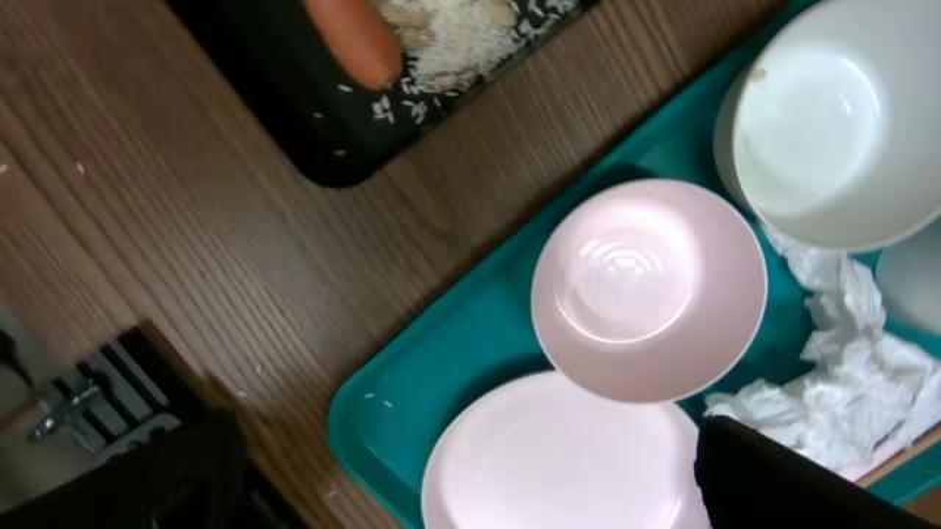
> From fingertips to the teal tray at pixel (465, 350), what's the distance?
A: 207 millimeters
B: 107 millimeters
A
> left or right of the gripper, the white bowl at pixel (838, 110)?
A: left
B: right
B
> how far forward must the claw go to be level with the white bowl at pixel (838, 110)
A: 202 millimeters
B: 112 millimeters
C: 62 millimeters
A
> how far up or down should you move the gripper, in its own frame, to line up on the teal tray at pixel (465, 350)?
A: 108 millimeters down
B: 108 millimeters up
A
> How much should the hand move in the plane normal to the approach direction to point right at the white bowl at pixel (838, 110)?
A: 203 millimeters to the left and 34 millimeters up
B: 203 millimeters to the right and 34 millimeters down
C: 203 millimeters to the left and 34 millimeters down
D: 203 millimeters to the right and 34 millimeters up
D
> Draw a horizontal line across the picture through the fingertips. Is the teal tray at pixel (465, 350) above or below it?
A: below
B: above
B
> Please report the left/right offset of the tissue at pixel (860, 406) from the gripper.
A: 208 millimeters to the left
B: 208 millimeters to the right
B
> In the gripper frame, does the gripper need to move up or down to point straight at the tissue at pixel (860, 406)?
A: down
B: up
A
